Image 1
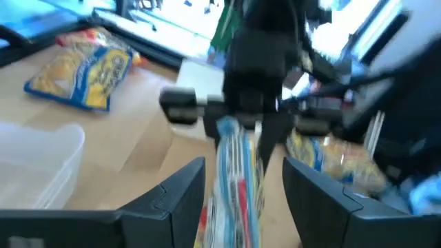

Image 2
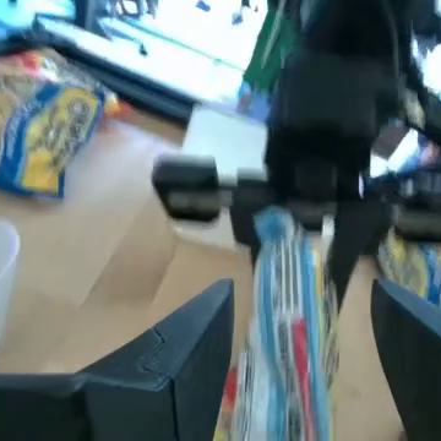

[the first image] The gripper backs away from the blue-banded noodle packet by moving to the right.
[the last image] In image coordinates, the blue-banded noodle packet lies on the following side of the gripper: left.
